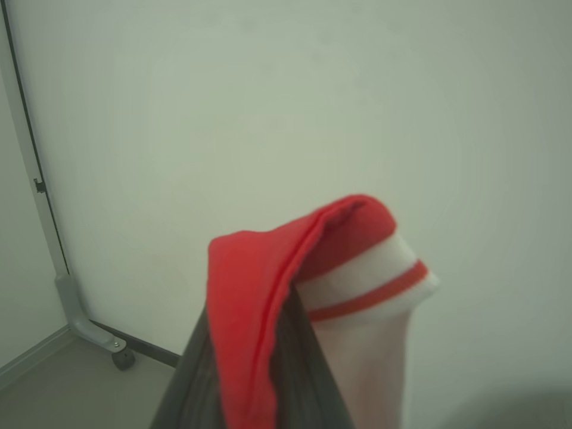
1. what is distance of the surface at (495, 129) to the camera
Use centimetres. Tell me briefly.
The surface at (495, 129) lies at roughly 35.2 centimetres from the camera.
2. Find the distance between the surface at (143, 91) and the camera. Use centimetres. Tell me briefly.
The surface at (143, 91) has a depth from the camera of 51.3 centimetres.
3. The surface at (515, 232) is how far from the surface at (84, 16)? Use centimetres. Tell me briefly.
The surface at (515, 232) lies at a distance from the surface at (84, 16) of about 76.6 centimetres.
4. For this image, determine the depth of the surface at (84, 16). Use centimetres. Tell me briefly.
From the lens, the surface at (84, 16) is about 50.7 centimetres away.
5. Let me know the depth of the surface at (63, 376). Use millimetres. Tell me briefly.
The depth of the surface at (63, 376) is 670 millimetres.
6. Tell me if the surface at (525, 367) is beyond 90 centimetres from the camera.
nope
